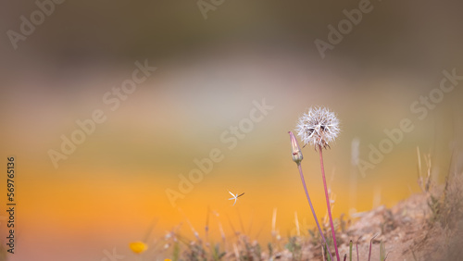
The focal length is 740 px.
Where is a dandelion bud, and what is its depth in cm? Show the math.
Position in the image: (295, 149)
Opposite edges: (290, 131), (298, 164)
Size in pixels = √((298 - 290)² + (164 - 131)²) = 34 px
Actual size ≈ 2.9 cm
Depth = focal length × actual size / size in pixels = 740 × 2.9 / 34 = 63.1 cm
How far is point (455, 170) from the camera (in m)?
0.815
